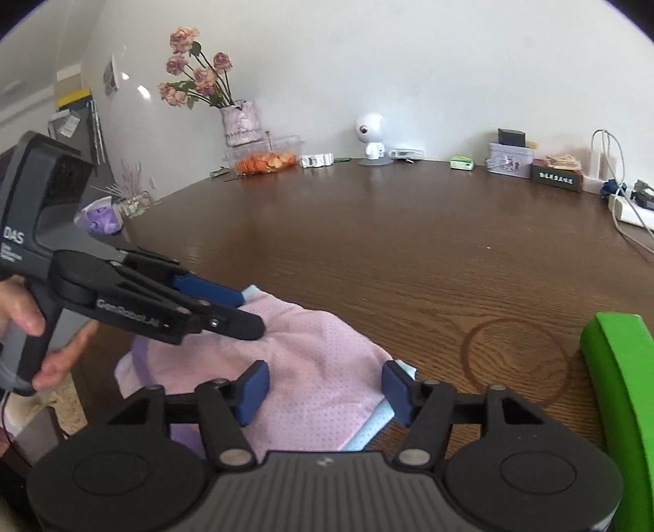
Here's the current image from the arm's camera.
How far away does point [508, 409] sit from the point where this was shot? 73 millimetres
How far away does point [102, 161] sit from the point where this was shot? 2351 millimetres
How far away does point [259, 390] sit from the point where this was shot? 117 millimetres
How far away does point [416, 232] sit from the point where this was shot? 337 millimetres
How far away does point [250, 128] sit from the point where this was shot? 907 millimetres
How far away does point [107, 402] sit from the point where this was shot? 184 millimetres
